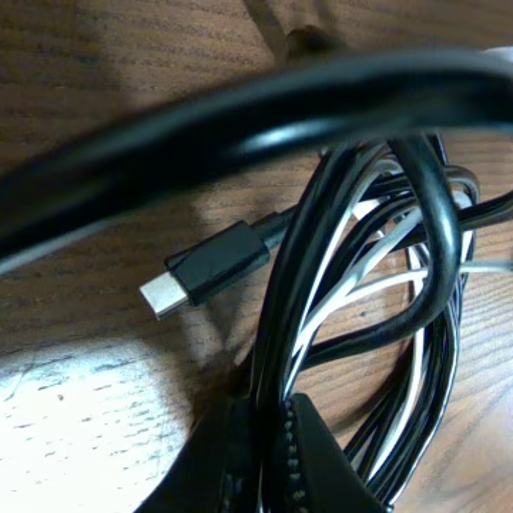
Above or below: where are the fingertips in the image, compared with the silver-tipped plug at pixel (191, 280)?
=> In the image, the fingertips are below the silver-tipped plug at pixel (191, 280).
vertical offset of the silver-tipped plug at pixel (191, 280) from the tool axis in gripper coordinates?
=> It's 2 centimeters up.
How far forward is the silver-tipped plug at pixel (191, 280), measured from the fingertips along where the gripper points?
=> 2 centimeters in the pointing direction.
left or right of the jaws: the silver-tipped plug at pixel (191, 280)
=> Confirmed: left.
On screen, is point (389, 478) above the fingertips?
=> No.
